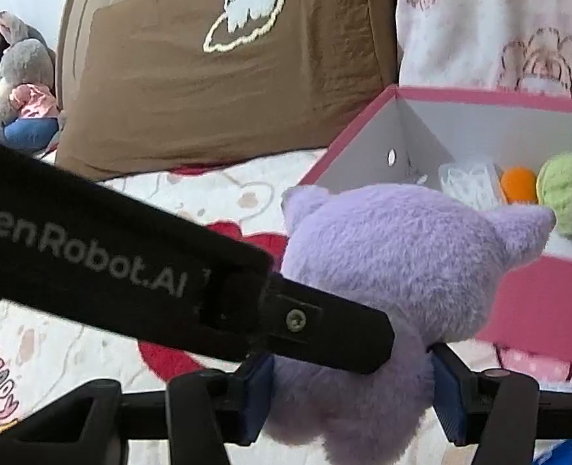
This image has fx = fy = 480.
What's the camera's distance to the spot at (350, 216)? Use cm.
Maybe 14.1 cm.

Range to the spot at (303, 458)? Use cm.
Close to 32.0 cm.

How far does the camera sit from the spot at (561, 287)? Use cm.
It's 26.1 cm away.

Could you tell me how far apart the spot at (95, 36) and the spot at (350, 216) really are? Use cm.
Straight line: 93.6 cm.

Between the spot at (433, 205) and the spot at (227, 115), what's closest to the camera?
The closer one is the spot at (433, 205).

